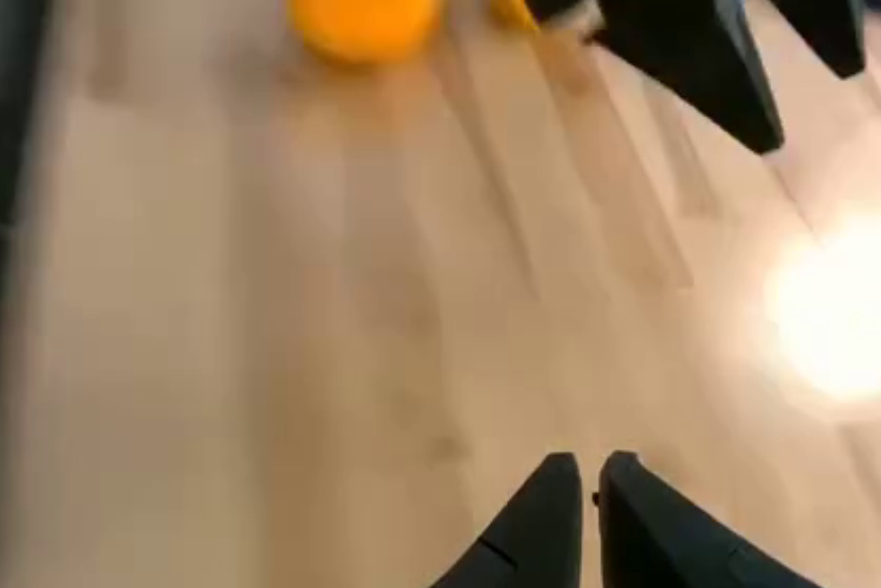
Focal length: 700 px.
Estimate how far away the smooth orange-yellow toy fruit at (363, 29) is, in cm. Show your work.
True span ~ 6.7 cm
Edge pixels: (298, 29), (432, 29)
Apparent span = 432 - 298 = 134 px
Distance = focal length * true span / apparent span = 700 * 6.7 / 134 = 35.0 cm
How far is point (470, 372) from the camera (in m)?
0.27
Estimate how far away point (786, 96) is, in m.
0.49
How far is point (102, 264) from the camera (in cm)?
24.6
